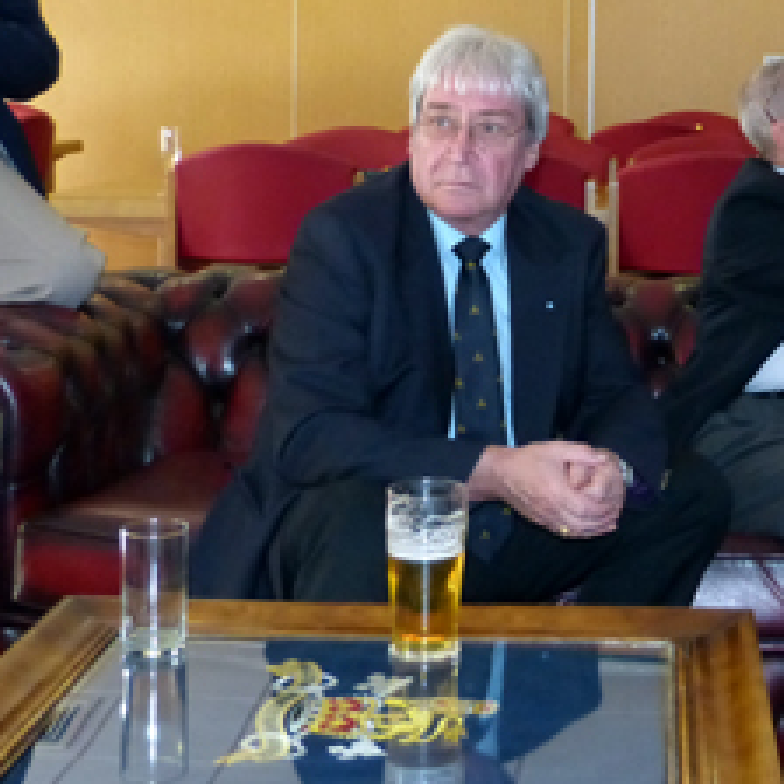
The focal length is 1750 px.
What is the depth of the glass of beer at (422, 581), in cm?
193.8
